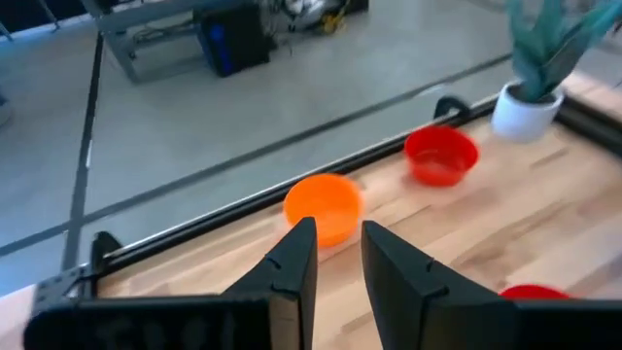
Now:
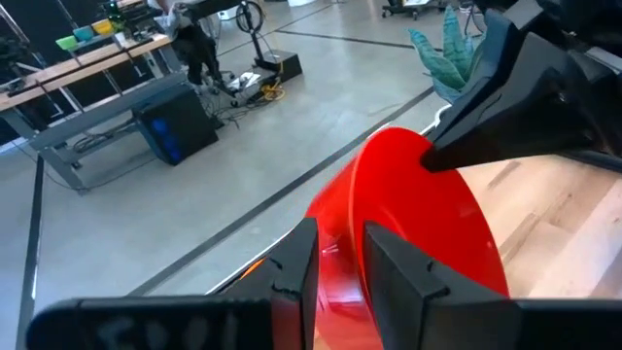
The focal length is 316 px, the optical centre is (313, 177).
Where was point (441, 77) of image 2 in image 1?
[524, 49]
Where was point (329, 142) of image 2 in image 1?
[379, 90]
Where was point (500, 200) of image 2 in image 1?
[535, 181]
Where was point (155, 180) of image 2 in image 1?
[202, 87]
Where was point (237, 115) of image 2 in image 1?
[293, 40]
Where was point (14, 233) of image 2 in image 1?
[73, 106]
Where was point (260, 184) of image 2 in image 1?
[302, 115]
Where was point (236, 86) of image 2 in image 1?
[298, 9]
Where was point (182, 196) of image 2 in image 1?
[225, 109]
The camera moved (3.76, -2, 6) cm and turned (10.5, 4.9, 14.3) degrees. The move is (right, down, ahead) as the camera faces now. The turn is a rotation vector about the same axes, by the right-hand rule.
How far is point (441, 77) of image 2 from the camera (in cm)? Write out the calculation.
Match in image 1: (524, 49)
Lens distortion: small
Without the rotation = (524, 49) rotated by (-10.5, -4.9, -14.3) degrees = (449, 77)
Parallax in x = 449 - 441 = 8 px, too small to triangulate
Depth ≈ 48.4 cm
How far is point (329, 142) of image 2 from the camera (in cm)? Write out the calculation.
Match in image 1: (379, 90)
Lens distortion: small
Without the rotation = (379, 90) rotated by (-10.5, -4.9, -14.3) degrees = (334, 140)
Parallax in x = 334 - 329 = 5 px, too small to triangulate
Depth ≈ 231.7 cm
